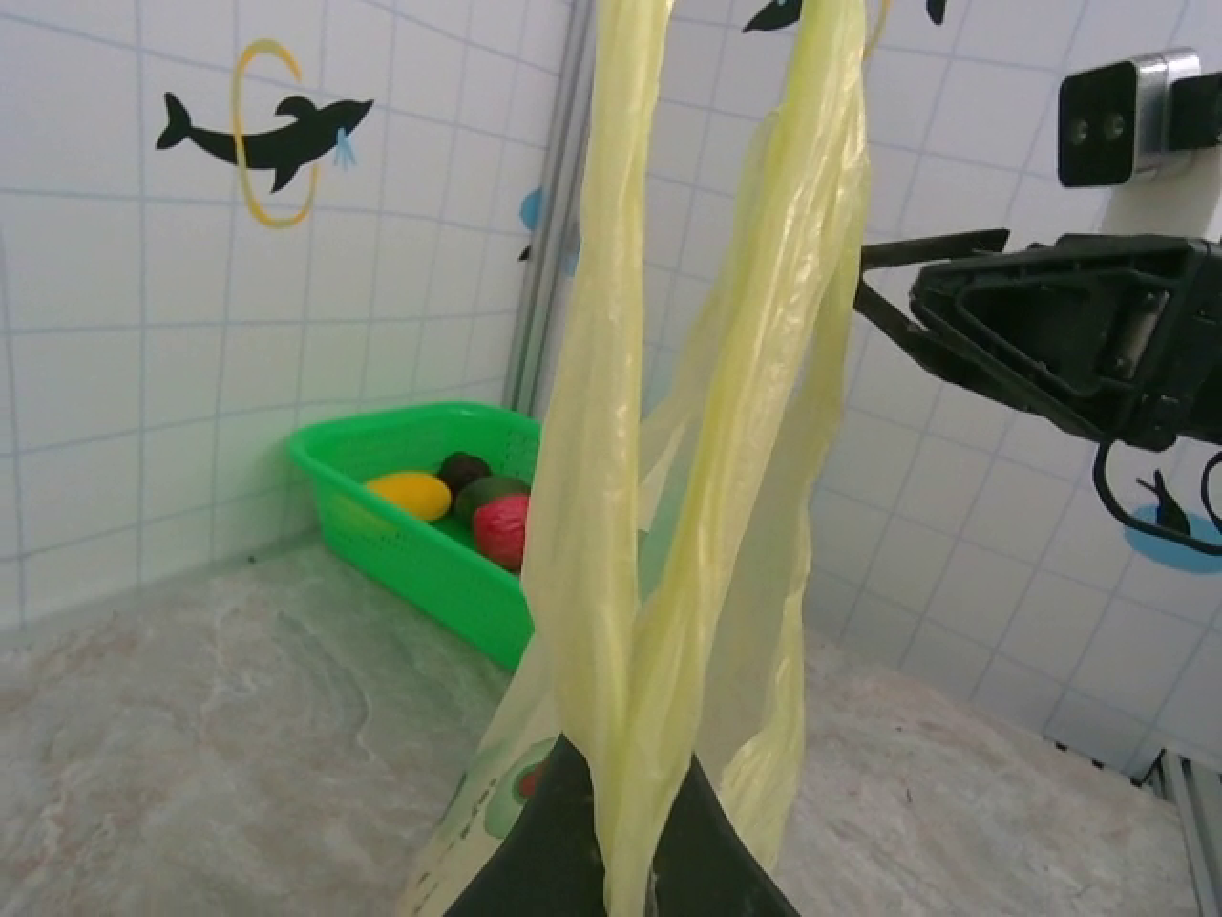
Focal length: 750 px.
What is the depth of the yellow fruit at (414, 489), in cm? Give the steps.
True size ≈ 6.6 cm
Endpoints: (388, 475), (448, 509)
Apparent size = √((448 - 388)² + (509 - 475)²) = 69 px
Distance from the camera = focal length × true size / apparent size = 750 × 6.6 / 69 = 71.7 cm
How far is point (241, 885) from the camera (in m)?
0.367
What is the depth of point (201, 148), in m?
0.512
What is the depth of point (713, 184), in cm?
76.5
